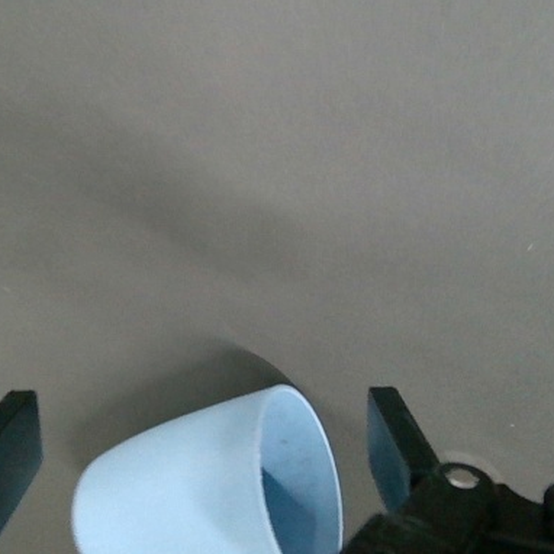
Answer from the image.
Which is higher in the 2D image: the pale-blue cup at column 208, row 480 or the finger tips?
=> the finger tips
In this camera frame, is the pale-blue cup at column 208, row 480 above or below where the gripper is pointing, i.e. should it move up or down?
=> down
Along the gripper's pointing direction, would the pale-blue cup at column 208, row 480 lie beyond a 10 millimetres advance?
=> yes
